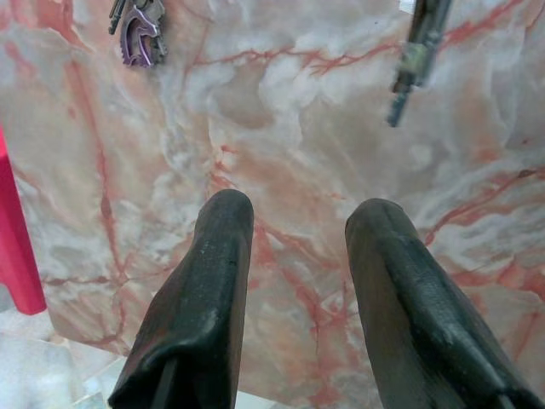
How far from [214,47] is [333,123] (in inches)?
5.60

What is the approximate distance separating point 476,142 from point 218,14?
28.1 centimetres

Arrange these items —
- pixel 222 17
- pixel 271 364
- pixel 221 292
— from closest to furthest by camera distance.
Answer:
pixel 221 292, pixel 222 17, pixel 271 364

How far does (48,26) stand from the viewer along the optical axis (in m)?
0.362

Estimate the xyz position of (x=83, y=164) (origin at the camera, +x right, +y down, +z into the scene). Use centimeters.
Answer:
(-24.5, -5.3, 43.6)

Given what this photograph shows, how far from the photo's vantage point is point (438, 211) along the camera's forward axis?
37.8cm

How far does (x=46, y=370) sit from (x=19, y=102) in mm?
683

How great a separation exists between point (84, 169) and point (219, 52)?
0.785 feet

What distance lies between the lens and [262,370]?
1.852 feet

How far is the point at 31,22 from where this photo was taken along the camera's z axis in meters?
0.363

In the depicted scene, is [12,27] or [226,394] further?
[12,27]

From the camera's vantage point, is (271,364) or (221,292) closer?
(221,292)

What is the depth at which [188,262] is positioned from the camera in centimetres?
6.7

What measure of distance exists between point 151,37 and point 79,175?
0.709 feet

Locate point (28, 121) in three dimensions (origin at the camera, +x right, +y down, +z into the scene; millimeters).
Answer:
(-306, -104, 422)

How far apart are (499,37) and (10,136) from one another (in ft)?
1.823

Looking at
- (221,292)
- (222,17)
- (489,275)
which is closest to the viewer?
(221,292)

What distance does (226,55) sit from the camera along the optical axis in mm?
342

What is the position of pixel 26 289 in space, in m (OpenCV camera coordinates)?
(-0.622, 0.210, 0.852)

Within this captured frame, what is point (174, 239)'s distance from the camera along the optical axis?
46.6 centimetres

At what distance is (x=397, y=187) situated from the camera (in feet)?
1.226

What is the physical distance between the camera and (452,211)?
37.5 cm

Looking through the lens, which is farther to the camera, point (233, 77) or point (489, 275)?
point (489, 275)
